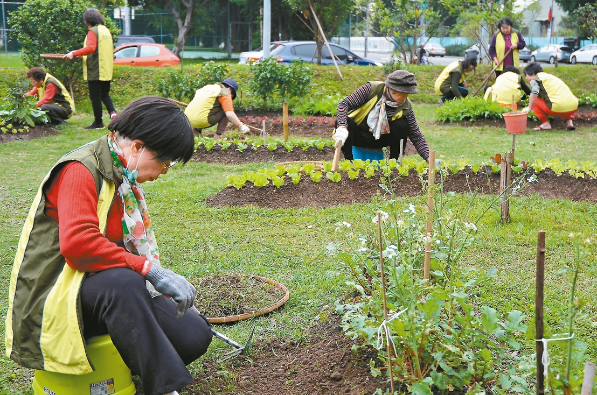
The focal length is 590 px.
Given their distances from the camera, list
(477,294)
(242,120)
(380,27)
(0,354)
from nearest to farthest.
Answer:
(0,354) → (477,294) → (242,120) → (380,27)

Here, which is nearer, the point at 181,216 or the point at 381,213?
the point at 381,213

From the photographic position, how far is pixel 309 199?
508 cm

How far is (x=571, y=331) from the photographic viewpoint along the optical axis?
1.67 meters

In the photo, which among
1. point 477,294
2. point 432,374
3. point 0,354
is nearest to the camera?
point 432,374

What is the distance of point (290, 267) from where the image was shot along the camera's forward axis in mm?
3667

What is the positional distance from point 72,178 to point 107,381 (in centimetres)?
73

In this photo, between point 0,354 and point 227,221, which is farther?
point 227,221

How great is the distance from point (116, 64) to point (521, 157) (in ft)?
30.5

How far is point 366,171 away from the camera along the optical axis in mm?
5262

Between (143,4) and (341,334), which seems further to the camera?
(143,4)

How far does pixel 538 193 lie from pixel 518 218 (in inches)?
35.9

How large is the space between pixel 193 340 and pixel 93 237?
2.11ft

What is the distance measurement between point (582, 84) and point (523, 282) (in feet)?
36.0

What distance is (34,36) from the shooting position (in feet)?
35.4

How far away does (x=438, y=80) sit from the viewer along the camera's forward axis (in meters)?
11.6

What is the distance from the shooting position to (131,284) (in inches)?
77.9

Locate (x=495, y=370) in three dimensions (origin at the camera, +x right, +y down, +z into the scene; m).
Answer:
(0.77, 0.68, 2.31)

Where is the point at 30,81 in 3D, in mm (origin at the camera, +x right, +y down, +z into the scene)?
(-4413, -1912, 9689)

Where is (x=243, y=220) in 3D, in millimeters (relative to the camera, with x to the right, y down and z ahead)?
(-437, 181, 4663)

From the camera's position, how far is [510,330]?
77.4 inches

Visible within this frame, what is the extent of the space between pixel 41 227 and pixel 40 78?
8.28m

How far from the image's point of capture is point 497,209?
15.0ft
